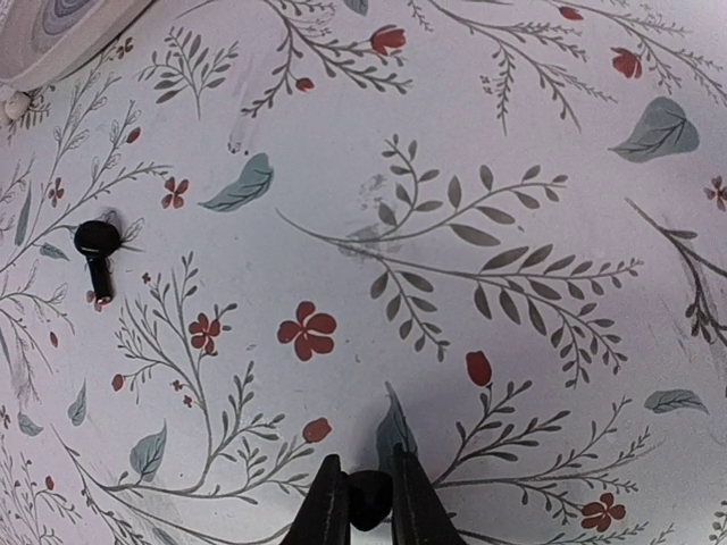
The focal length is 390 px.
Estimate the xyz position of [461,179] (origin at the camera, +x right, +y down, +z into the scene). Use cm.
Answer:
(2.6, -2.4, 10.0)

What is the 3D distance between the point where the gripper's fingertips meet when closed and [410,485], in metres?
0.022

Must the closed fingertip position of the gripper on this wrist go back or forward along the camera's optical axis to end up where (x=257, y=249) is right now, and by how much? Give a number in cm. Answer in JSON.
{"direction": "forward", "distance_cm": 1.9}

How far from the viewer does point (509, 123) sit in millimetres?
98

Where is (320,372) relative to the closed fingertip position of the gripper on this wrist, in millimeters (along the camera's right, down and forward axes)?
(-14, -24, 12)

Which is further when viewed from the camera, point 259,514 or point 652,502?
point 259,514

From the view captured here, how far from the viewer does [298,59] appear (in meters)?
0.115

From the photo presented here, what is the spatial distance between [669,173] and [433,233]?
7.4 centimetres

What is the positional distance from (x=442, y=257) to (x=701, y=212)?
3.20 inches

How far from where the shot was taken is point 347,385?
0.340 feet

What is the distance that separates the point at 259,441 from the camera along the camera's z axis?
109 millimetres

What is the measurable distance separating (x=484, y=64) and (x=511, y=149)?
0.029 metres

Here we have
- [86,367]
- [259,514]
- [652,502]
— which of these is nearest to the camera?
[652,502]

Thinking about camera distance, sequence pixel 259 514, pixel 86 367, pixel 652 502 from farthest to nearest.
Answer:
pixel 86 367
pixel 259 514
pixel 652 502

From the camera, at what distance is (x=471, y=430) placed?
0.312ft

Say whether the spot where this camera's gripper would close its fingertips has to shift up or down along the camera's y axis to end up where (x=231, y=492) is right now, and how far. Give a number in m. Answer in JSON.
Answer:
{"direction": "down", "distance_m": 0.022}

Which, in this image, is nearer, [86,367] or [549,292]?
[549,292]

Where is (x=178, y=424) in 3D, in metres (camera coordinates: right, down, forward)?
(-0.064, 0.053, 0.116)

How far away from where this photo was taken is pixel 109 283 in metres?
0.127

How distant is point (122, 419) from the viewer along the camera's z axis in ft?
0.401

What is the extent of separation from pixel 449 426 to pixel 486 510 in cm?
2.9

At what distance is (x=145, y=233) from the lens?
12.4 cm

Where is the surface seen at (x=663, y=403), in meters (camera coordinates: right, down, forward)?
(0.085, 0.038, 0.083)

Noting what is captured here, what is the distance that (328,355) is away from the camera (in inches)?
4.15

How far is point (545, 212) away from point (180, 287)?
0.373ft

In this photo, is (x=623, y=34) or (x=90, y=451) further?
(x=90, y=451)
